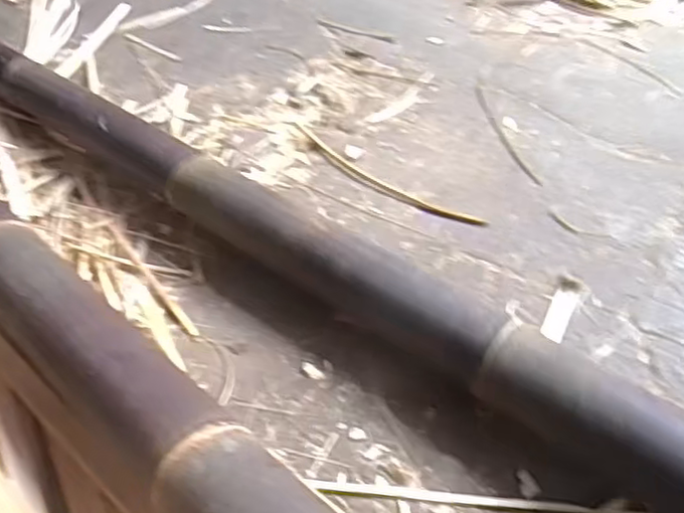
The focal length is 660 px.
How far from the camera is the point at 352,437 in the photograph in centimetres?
70.3

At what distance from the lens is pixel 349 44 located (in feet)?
4.21

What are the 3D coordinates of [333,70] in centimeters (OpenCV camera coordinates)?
(-1.5, -34.6, 122.0)

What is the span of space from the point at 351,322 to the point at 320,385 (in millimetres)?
86

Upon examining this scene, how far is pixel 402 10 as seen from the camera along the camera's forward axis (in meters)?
1.36

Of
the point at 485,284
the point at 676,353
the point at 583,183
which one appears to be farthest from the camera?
the point at 583,183

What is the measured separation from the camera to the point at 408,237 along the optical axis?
0.90m

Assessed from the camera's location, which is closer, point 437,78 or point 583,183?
point 583,183

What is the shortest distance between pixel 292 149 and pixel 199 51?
41.0cm

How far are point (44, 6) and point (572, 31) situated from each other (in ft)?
3.40

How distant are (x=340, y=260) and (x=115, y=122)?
464 millimetres

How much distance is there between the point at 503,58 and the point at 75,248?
800 mm

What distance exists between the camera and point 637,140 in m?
0.99

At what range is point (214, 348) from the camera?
31.35 inches

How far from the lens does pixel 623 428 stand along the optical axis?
590 millimetres

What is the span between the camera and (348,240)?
74.9 cm

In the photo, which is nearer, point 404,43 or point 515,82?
point 515,82

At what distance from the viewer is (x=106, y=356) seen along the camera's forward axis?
0.62 m

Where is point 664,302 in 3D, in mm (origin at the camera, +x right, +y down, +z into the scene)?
(386, 54, 787)

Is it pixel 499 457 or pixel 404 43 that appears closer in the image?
pixel 499 457

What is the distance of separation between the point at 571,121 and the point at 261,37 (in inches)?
25.69

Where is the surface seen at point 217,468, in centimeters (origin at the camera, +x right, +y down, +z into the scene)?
(-9.6, 16.5, 52.6)

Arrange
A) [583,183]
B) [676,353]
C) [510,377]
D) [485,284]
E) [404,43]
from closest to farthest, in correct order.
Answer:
[510,377]
[676,353]
[485,284]
[583,183]
[404,43]
